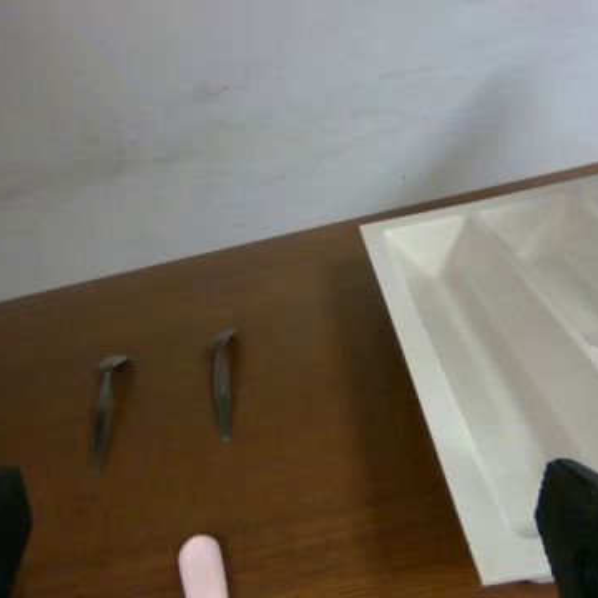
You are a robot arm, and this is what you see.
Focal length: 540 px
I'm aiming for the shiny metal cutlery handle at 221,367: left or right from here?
left
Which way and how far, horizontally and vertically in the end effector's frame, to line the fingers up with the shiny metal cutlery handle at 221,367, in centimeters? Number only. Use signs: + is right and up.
(-5.2, -16.3)
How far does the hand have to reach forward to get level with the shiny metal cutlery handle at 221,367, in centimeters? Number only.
28.9
